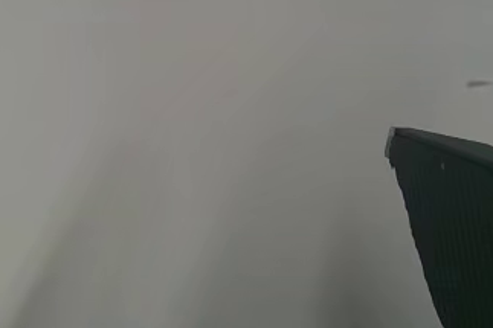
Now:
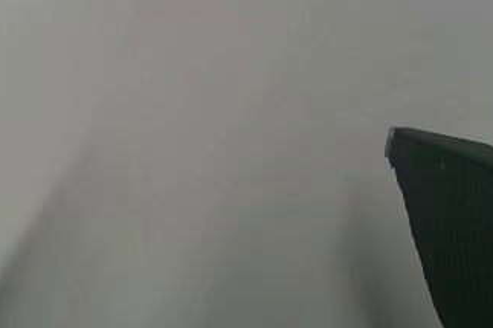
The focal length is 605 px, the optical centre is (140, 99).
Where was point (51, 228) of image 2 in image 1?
[56, 293]
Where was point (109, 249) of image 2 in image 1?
[111, 311]
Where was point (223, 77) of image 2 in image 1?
[207, 135]
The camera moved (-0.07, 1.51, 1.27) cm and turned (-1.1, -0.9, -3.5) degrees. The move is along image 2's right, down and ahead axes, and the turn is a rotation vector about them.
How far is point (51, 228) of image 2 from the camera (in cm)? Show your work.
Match in image 1: (56, 293)
Lens distortion: small
Corrected for the turn = (56, 293) rotated by (1.1, 0.9, 3.5) degrees = (55, 275)
Parallax in y = 275 - 228 = 47 px
Pixels from centre = 275 - 99 = 176 px
Depth = (focal length * move down - pixels from centre * move ahead) / parallax = (605 * 1.51 - 176 * 1.27) / 47 = (913.55 - 223.52) / 47 = 690.03 / 47 = 14.7 cm
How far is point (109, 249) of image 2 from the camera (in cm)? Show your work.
Match in image 1: (111, 311)
Lens distortion: small
Corrected for the turn = (111, 311) rotated by (1.1, 0.9, 3.5) degrees = (108, 296)
Parallax in y = 296 - 249 = 47 px
Pixels from centre = 296 - 99 = 197 px
Depth = (focal length * move down - pixels from centre * move ahead) / parallax = (605 * 1.51 - 197 * 1.27) / 47 = (913.55 - 250.19) / 47 = 663.36 / 47 = 14.1 cm
